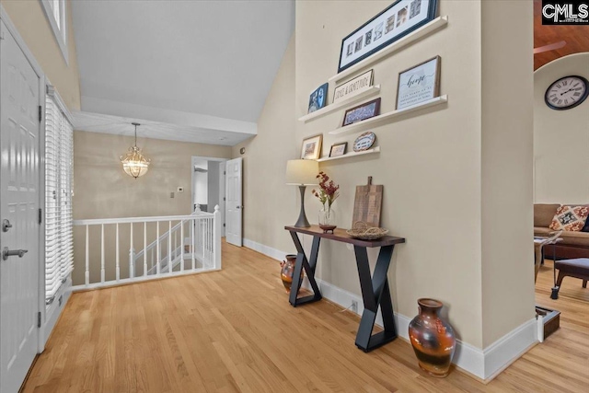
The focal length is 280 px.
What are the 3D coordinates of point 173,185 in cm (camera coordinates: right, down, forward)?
(-279, -25, 639)

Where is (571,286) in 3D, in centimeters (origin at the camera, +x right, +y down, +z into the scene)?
(334, 109, 334)

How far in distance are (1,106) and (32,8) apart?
118 centimetres

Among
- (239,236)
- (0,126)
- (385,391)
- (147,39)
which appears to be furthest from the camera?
(239,236)

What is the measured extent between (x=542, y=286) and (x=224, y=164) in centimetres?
657

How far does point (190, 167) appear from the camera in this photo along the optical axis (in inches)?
259

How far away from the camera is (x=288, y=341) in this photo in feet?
7.16

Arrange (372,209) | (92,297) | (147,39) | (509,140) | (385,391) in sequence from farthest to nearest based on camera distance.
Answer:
(147,39) → (92,297) → (372,209) → (509,140) → (385,391)

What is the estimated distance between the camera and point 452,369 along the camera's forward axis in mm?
1836

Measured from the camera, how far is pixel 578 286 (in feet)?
10.9

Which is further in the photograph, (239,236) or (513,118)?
(239,236)

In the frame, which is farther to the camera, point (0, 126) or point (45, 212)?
point (45, 212)

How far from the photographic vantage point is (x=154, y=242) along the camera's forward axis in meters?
5.86

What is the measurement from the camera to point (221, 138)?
20.1 ft

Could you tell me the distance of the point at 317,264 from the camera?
3.22 meters

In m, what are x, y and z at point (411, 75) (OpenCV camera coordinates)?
(0.91, -0.94, 2.16)

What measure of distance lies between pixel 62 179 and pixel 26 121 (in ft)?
4.54

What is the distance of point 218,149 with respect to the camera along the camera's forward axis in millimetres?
6910

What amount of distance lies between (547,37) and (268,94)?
4.66 metres

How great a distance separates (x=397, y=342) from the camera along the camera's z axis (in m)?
2.17

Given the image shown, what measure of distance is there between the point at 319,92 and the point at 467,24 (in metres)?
1.58

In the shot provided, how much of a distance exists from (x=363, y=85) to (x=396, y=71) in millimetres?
343

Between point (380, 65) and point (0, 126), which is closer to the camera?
point (0, 126)
